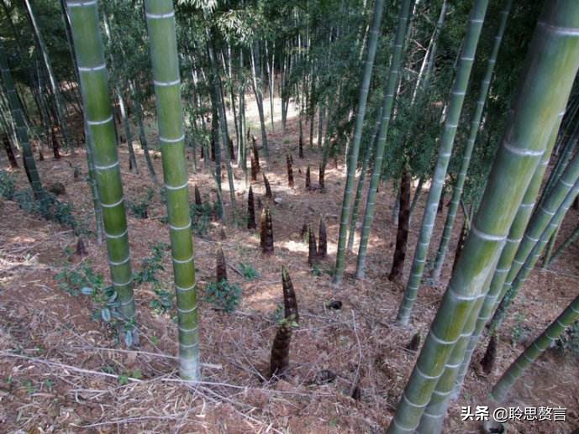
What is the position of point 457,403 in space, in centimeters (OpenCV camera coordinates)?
(150, 167, 322)

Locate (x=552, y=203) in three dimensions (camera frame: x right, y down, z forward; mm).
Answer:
(1770, -90, 2426)

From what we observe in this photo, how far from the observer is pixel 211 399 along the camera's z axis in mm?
2127

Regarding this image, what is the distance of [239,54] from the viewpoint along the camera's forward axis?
7497 mm

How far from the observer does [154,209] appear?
7.12m

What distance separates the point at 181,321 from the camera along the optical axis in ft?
6.69

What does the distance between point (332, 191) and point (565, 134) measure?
4932 mm

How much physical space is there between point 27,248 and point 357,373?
10.8ft

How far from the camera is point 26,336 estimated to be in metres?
2.25

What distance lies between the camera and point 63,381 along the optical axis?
2.02 metres

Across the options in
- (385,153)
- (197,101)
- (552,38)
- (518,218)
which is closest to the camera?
(552,38)

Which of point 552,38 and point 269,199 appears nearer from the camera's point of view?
point 552,38

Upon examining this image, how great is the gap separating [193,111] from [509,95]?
4545 mm

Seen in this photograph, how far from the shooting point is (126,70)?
20.1ft

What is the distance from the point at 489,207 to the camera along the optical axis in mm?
1177

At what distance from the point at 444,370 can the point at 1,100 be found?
491 inches

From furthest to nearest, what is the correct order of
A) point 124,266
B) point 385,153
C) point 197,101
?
point 197,101 → point 385,153 → point 124,266

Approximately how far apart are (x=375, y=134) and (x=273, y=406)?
3635 mm

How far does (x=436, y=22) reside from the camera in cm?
583

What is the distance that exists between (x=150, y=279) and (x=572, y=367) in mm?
4438

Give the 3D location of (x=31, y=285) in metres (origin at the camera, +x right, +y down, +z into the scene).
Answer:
(-1.93, 0.51, 2.69)

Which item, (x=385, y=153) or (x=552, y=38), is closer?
(x=552, y=38)

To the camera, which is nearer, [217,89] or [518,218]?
[518,218]
